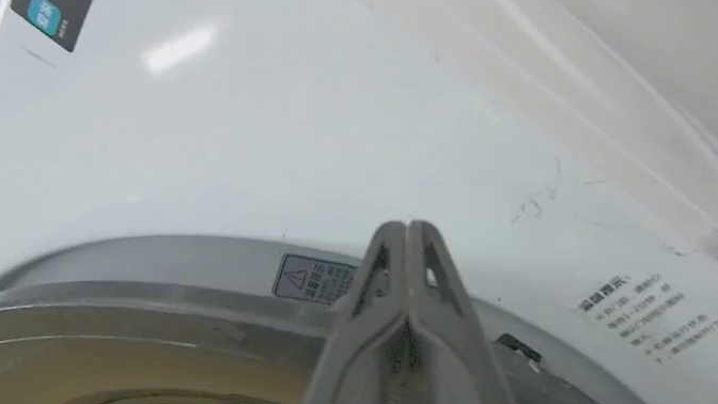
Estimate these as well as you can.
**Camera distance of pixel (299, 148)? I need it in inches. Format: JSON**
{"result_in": 7.1}

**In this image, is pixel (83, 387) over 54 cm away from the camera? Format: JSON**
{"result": false}

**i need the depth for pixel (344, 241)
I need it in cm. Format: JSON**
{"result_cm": 19.8}

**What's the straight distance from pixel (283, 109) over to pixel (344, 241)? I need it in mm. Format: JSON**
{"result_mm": 54}

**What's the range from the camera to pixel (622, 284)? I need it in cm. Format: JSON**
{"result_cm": 18.4}

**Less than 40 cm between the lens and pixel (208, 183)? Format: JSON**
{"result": true}

